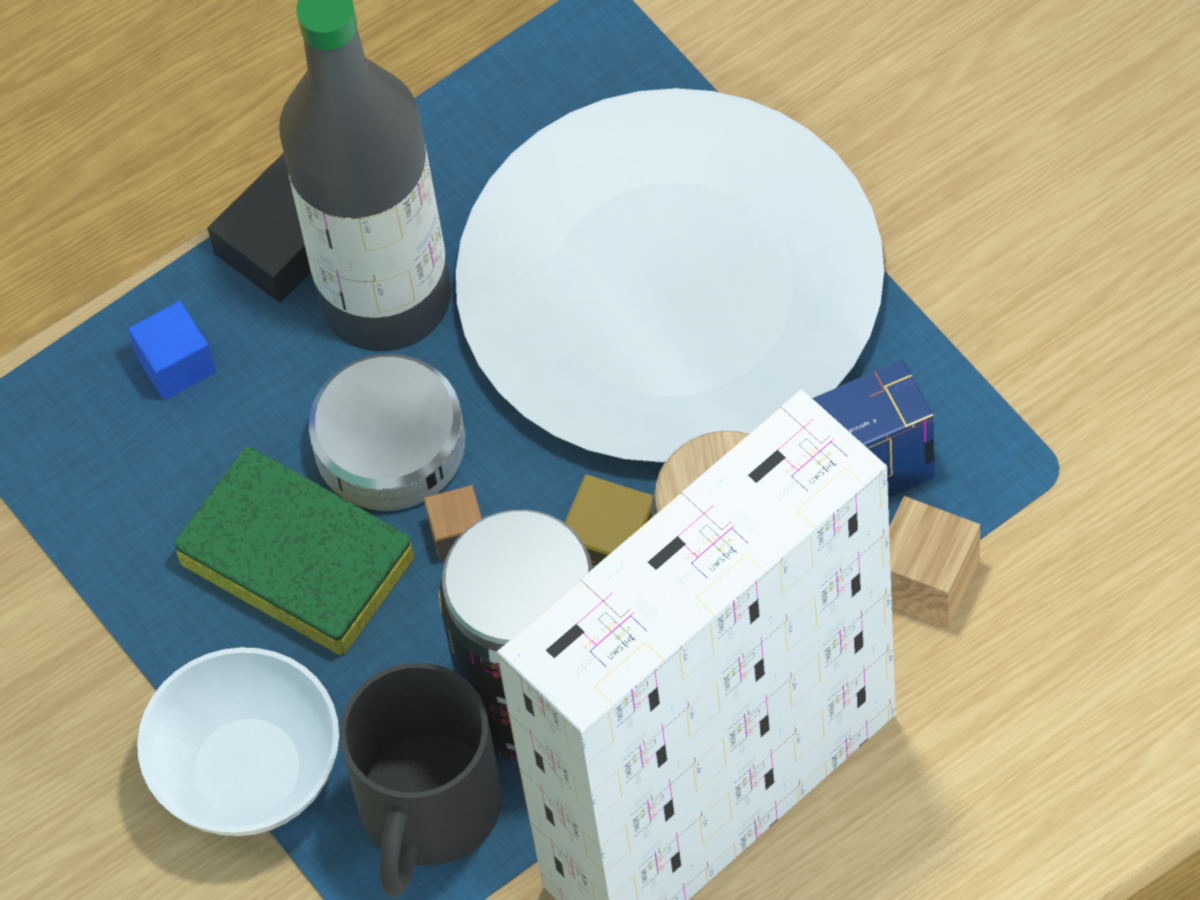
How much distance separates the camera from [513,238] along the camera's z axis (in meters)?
2.888

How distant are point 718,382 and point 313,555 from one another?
0.250 m

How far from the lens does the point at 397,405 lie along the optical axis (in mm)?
2818

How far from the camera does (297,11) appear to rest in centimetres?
262.6

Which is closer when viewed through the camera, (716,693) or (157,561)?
(716,693)

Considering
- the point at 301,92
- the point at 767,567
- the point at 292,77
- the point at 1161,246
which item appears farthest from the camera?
the point at 292,77

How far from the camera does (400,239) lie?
2.775 meters

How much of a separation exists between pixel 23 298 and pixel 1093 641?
1275 millimetres

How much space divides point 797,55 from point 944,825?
494mm

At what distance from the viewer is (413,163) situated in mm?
2730

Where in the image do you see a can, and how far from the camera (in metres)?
[387, 432], 2.810 metres

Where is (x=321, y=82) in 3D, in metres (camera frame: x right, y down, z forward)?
(-0.146, -0.193, 2.665)

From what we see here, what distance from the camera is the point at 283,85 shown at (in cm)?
387.8

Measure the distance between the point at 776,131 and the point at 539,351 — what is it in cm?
19.0

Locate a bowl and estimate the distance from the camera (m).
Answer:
[238, 741], 2.763 m

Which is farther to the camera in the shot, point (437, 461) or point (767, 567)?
point (437, 461)

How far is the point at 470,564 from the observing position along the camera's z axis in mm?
2641

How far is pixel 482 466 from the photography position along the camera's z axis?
9.305ft

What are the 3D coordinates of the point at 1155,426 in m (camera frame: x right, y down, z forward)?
(0.309, -0.013, 2.822)
